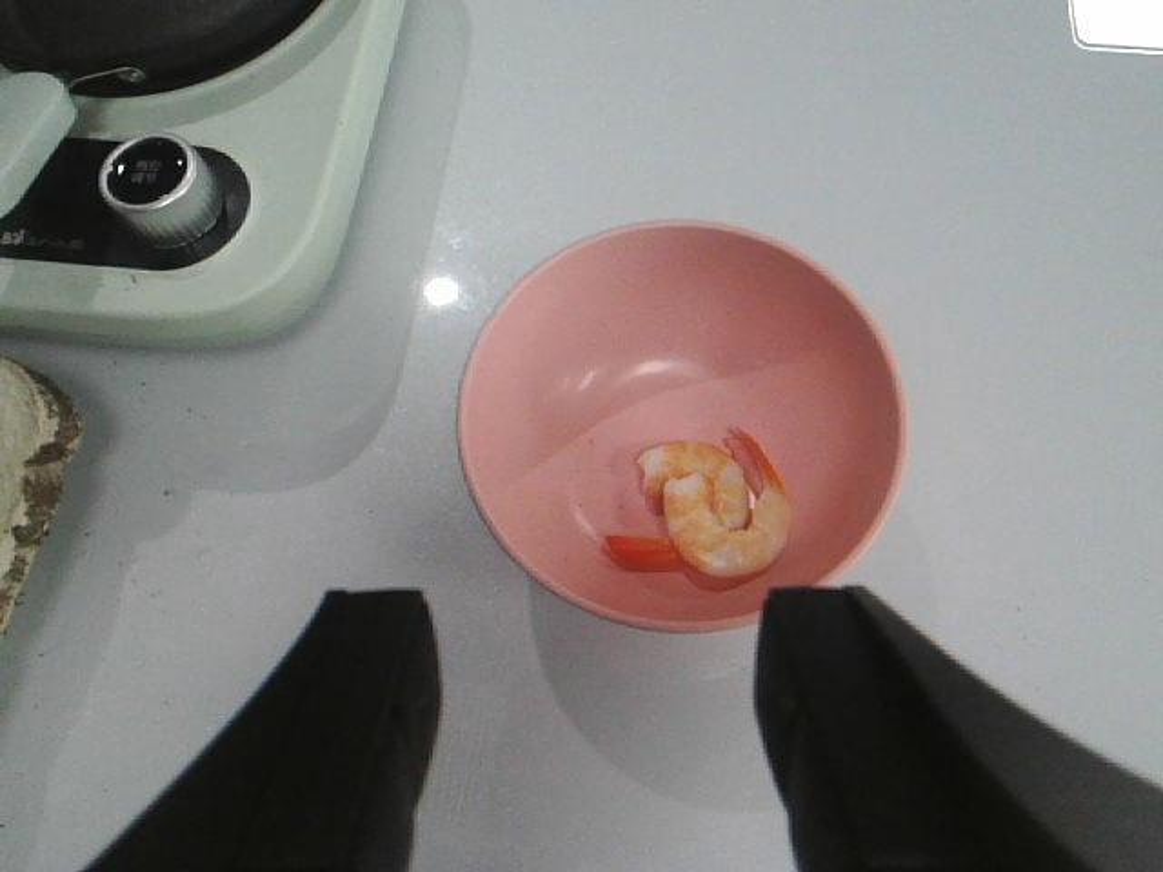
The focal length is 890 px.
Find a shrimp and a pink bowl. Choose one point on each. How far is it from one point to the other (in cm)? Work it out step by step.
Shrimp: at (713, 511), depth ≈ 29.8 cm
Pink bowl: at (547, 364), depth ≈ 30.7 cm
Difference in the image plane ≈ 7.4 cm
Depth difference = 30.7 − 29.8 = 0.9 cm
Distance = √(difference in the image plane² + depth difference²) = √(7.4² + 0.9²) = 7.5 cm
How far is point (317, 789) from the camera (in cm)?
7.6
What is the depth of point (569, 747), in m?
0.29
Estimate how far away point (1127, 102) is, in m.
0.38
